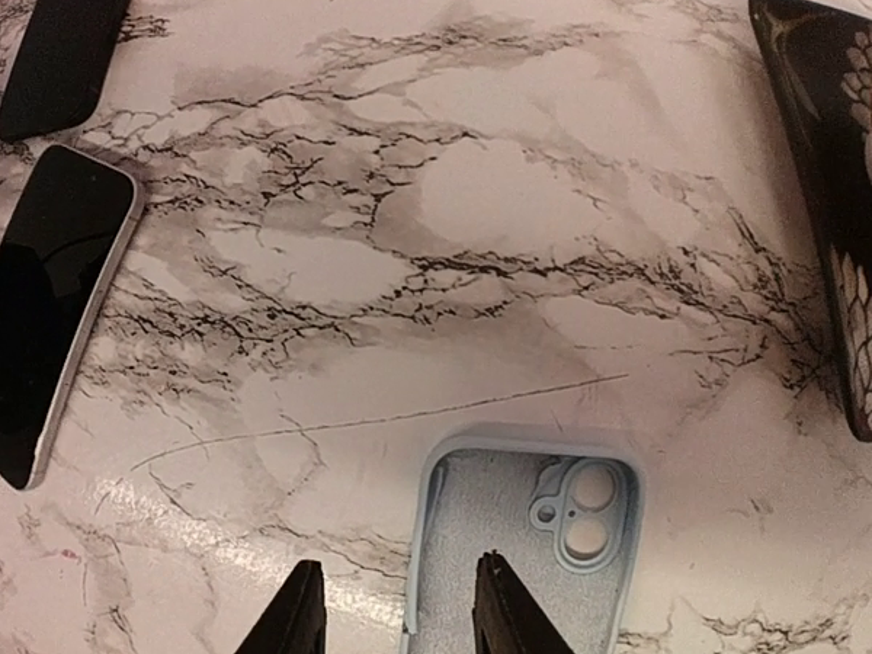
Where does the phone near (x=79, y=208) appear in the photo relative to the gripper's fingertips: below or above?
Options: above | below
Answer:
above
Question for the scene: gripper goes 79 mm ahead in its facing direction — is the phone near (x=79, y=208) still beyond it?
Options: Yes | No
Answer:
Yes
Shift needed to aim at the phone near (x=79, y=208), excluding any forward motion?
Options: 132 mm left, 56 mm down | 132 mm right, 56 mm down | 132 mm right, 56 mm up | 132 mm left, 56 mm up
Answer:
132 mm left, 56 mm up
